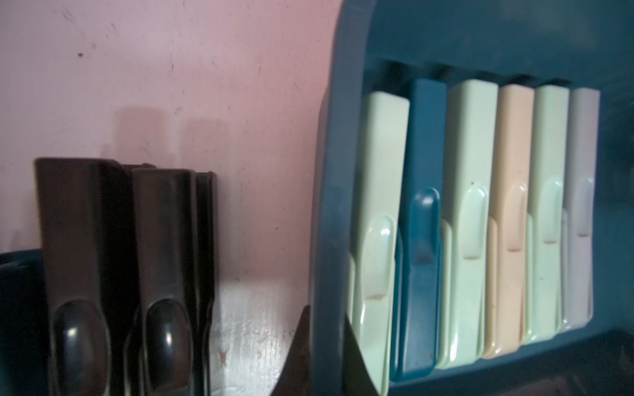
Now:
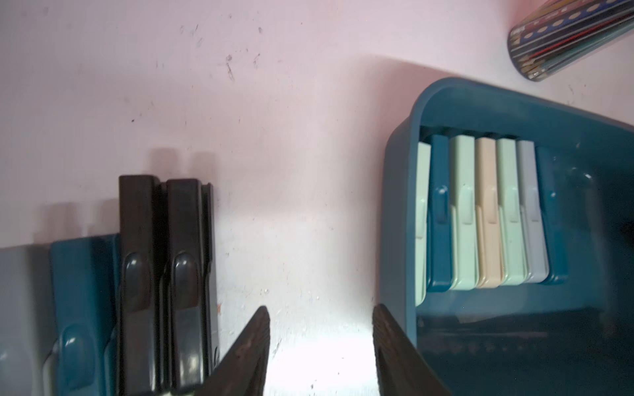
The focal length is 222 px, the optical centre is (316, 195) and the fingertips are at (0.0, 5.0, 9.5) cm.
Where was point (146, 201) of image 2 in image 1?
[91, 206]
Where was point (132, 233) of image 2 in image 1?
[66, 265]
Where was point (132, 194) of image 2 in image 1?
[62, 193]
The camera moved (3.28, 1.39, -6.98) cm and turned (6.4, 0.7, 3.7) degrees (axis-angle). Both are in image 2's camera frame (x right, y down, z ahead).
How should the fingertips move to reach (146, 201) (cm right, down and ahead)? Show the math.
Match in image 1: (91, 206)
Lens distortion: small
With the camera's turn undone = (91, 206) rotated by (-6.4, -0.7, -3.7) degrees = (84, 246)
Disparity in x = 84 - 146 = -62 px
Pixels from centre = 84 - 316 = -232 px
Depth = (focal length * move right - pixels from centre * move ahead) / disparity = (222 * 3.28 - (-232) * (-6.98)) / (-62) = (728.16 - 1619.36) / (-62) = -891.2 / (-62) = 14.4 cm
Right of the camera = (x - centre x) * depth / focal length = (146 - 316) * 14.4 / 222 = -11.0 cm
Down from the camera = (y - centre y) * depth / focal length = (201 - 195) * 14.4 / 222 = 0.4 cm
From the fingertips = (right, down, depth) - fingertips = (-11.0, 0.4, 14.4) - (0.0, 5.0, 9.5) = (-11.0, -4.6, 4.9) cm
Between the fingers? no
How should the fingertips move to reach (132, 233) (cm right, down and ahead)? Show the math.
Match in image 1: (66, 265)
Lens distortion: small
With the camera's turn undone = (66, 265) rotated by (-6.4, -0.7, -3.7) degrees = (54, 312)
Disparity in y = 312 - 233 = 79 px
Pixels from centre = 312 - 195 = 117 px
Depth = (focal length * move down - pixels from centre * move ahead) / disparity = (222 * 1.39 - 117 * (-6.98)) / 79 = (308.58 - (-816.66)) / 79 = 1125.24 / 79 = 14.2 cm
Right of the camera ~ -11.8 cm
Down from the camera ~ 2.3 cm
From the fingertips = (right, down, depth) - fingertips = (-11.8, 2.3, 14.2) - (0.0, 5.0, 9.5) = (-11.8, -2.7, 4.7) cm
Between the fingers? no
